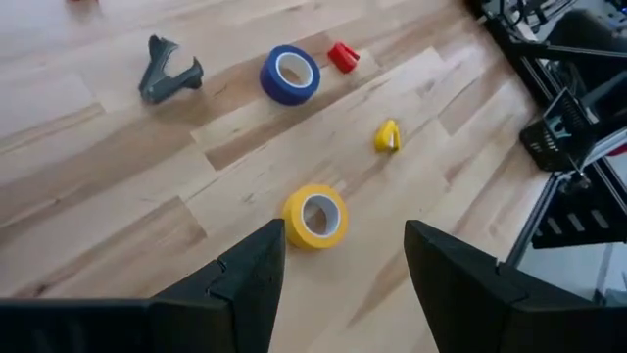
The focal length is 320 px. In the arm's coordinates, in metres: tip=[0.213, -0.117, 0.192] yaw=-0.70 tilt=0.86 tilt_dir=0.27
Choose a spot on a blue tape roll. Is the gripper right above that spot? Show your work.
Blue tape roll: pixel (290, 93)
Going straight down, the gripper lands at: (199, 265)
Error right in the image ~ 0.069 m
Error up in the image ~ 0.179 m
Image right, in the arm's axes = (cos(yaw), sin(yaw)) = (cos(-0.70), sin(-0.70)) = (0.765, -0.644)
Image up, in the arm's axes = (-sin(yaw), cos(yaw)) = (0.644, 0.765)
Move = error right * image right + error up * image up = 0.069 * (0.765, -0.644) + 0.179 * (0.644, 0.765) = (0.168, 0.092) m
Goal = tip + move = (0.213, -0.117) + (0.168, 0.092) = (0.381, -0.025) m
Length of the move = sqrt(0.168**2 + 0.092**2) = 0.192 m
Lined up (within 0.02 m)? 0.192 >= 0.02, so no
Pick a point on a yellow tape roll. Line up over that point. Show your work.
Yellow tape roll: pixel (318, 195)
Going straight down, the gripper lands at: (199, 265)
Error right in the image ~ 0.101 m
Error up in the image ~ 0.069 m
Image right, in the arm's axes = (cos(yaw), sin(yaw)) = (cos(-0.70), sin(-0.70)) = (0.765, -0.644)
Image up, in the arm's axes = (-sin(yaw), cos(yaw)) = (0.644, 0.765)
Move = error right * image right + error up * image up = 0.101 * (0.765, -0.644) + 0.069 * (0.644, 0.765) = (0.122, -0.012) m
Goal = tip + move = (0.213, -0.117) + (0.122, -0.012) = (0.335, -0.129) m
Length of the move = sqrt(0.122**2 + (-0.012)**2) = 0.123 m
Lined up to begin with (within 0.02 m)? 0.123 >= 0.02, so no
